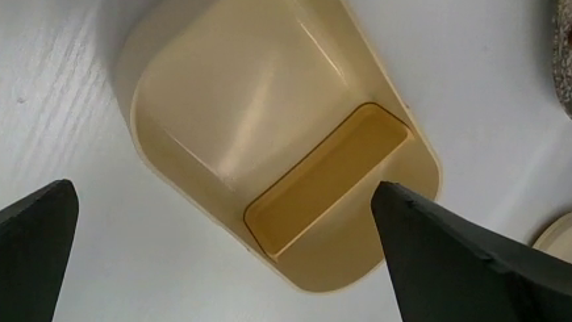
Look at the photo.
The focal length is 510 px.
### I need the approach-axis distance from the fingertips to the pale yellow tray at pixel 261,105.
9.4 cm.

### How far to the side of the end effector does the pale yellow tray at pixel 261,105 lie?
Right 1.4 cm.

